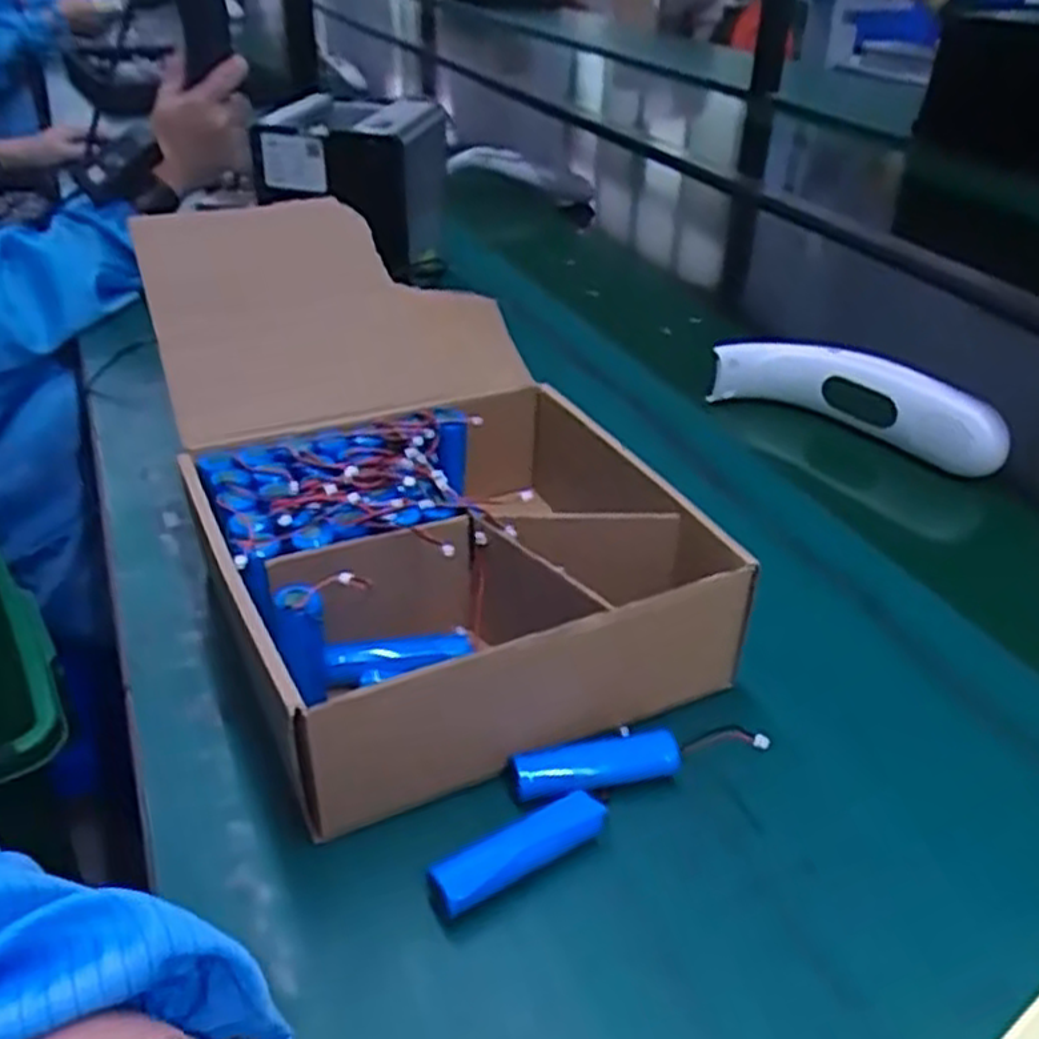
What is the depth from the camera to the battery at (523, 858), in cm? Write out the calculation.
Edges: (432, 903), (602, 803)
Real size across the line of sight ≈ 7.2 cm
Size in the image = √((602 - 432)² + (903 - 803)²) = 197 px
Focal length ≈ 930 px
Depth = focal length · real size / size in the image = 930 · 7.2 / 197 = 34.0 cm
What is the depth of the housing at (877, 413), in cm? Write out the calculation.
Edges: (715, 356), (1009, 444)
Real size across the line of sight ≈ 21.2 cm
Size in the image = √((1009 - 715)² + (444 - 356)²) = 307 px
Depth = focal length · real size / size in the image = 930 · 21.2 / 307 = 64.2 cm
